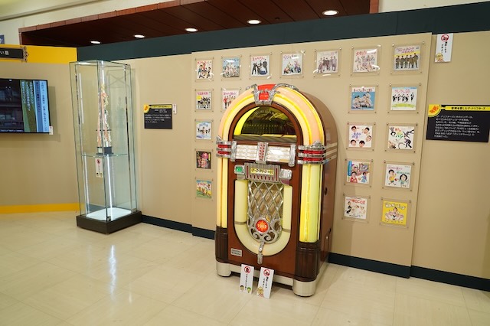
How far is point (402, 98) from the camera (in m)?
2.564
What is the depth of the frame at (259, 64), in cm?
299.8
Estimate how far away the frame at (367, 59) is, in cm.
265.7
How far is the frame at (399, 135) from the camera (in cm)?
262.0
